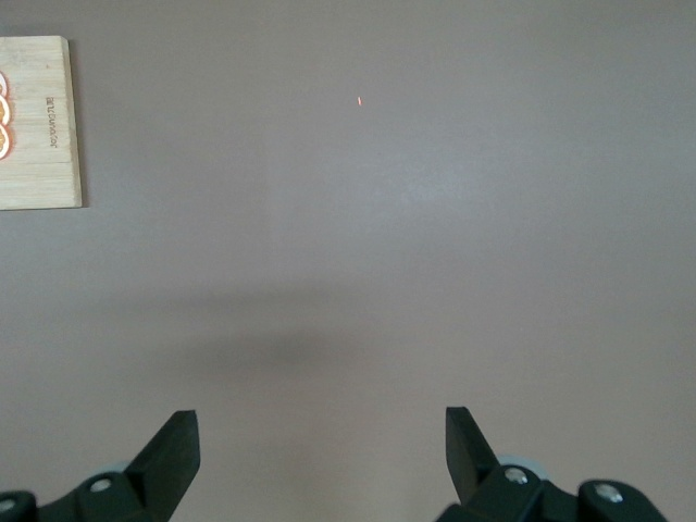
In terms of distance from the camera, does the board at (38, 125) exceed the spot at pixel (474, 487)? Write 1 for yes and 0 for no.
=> 1
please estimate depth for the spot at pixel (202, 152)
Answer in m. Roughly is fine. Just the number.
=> 0.61
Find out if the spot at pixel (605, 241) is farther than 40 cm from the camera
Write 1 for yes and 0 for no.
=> 1
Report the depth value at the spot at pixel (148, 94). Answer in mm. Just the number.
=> 601
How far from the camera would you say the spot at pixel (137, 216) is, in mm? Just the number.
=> 618
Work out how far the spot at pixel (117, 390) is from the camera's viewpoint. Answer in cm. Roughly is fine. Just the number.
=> 64
